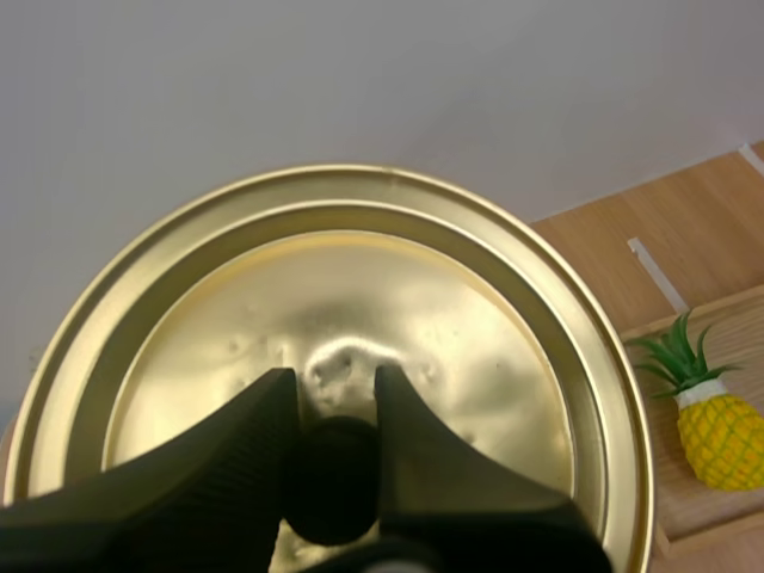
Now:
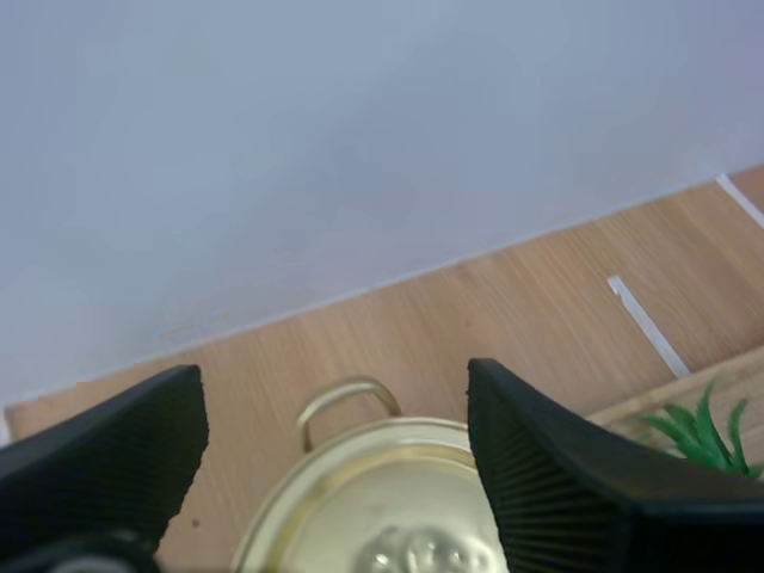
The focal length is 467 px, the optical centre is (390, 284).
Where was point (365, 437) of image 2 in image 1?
hidden
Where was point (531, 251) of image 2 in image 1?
[565, 220]
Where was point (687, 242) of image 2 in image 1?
[701, 206]
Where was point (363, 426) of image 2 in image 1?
hidden
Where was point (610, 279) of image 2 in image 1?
[630, 241]
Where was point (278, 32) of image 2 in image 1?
[371, 107]
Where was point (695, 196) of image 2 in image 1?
[715, 165]
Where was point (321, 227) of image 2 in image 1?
hidden
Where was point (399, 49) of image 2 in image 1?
[443, 103]
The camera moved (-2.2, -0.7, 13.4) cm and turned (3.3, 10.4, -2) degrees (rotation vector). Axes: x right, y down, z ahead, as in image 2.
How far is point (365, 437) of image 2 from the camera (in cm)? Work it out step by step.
In image 1: hidden, so can't triangulate
Estimated depth: about 23.1 cm
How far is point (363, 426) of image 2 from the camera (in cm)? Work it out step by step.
In image 1: hidden, so can't triangulate
Estimated depth: about 23.4 cm
